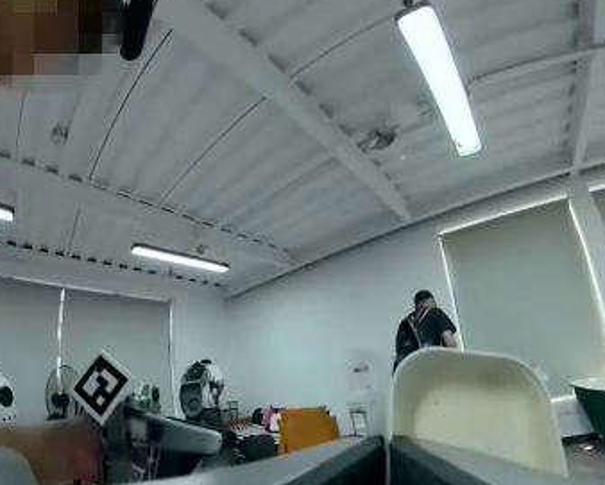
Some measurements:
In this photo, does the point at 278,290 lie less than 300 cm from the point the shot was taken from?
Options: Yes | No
No
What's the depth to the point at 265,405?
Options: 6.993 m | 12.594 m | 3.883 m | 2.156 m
3.883 m
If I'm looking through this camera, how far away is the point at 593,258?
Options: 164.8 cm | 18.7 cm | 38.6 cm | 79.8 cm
164.8 cm
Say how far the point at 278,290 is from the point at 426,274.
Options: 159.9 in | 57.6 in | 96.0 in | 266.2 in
96.0 in
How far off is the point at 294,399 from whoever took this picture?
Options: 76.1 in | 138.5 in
138.5 in
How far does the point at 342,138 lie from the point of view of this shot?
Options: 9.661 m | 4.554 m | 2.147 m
2.147 m
